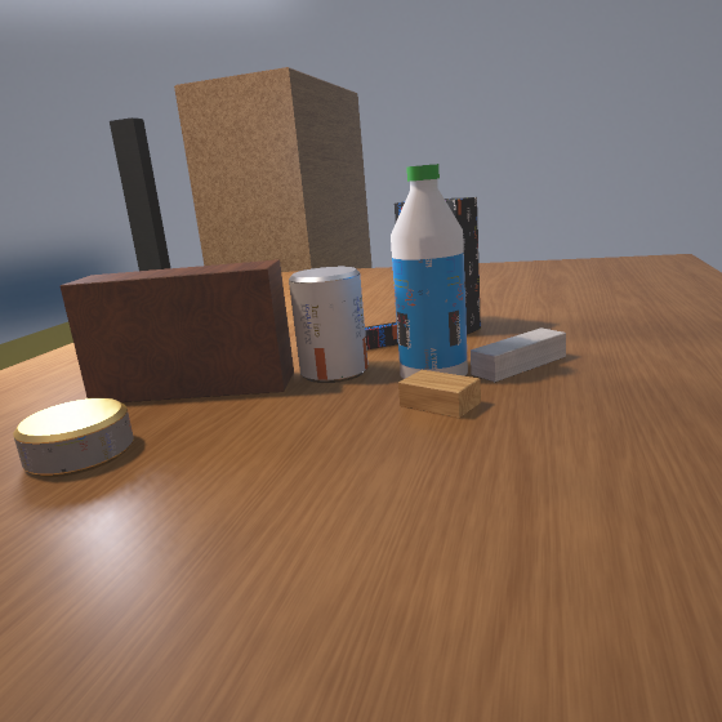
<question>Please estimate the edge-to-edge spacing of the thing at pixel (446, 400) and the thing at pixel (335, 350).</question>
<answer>about 84 millimetres</answer>
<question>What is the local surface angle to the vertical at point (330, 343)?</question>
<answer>about 0 deg</answer>
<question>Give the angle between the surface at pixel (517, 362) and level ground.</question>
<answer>about 90 deg</answer>
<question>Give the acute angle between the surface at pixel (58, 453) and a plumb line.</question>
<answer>about 0 deg</answer>
